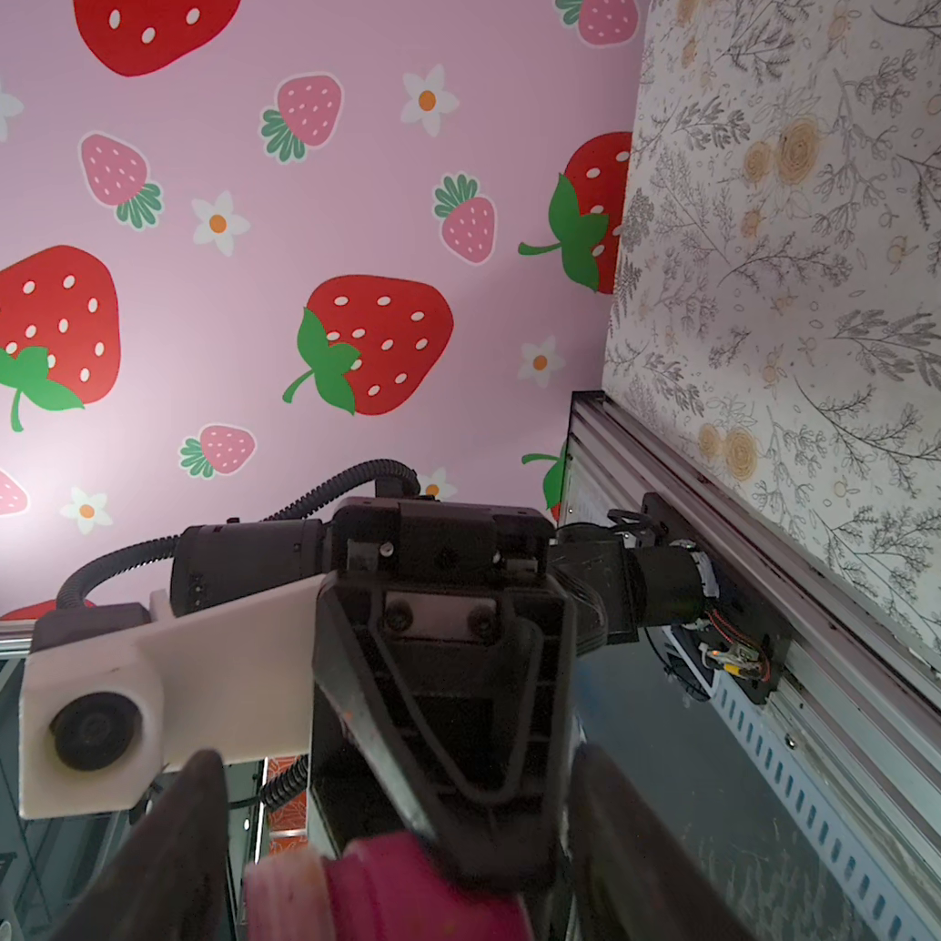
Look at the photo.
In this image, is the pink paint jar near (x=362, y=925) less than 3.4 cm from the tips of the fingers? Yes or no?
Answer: Yes
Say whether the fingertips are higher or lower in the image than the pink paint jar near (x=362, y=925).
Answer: Higher
